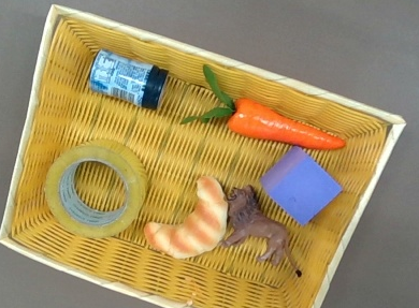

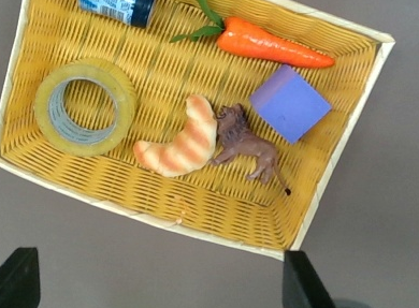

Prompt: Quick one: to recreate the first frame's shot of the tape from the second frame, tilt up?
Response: yes

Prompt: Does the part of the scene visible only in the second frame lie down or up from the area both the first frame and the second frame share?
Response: down

